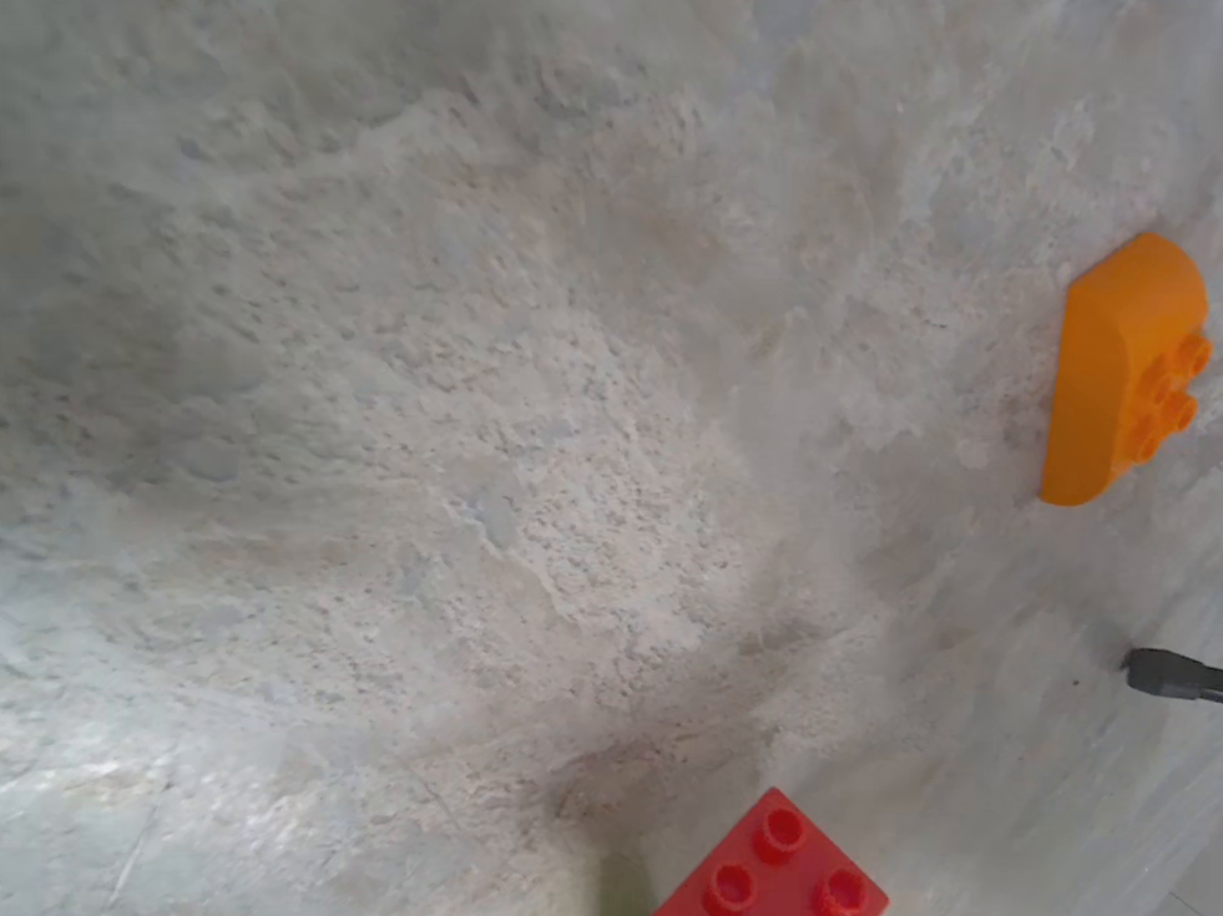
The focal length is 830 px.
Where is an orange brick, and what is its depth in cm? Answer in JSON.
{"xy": [1118, 374], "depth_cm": 20.1}
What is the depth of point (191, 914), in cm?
13.9
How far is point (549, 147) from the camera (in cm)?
11.6
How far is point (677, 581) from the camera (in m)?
0.17
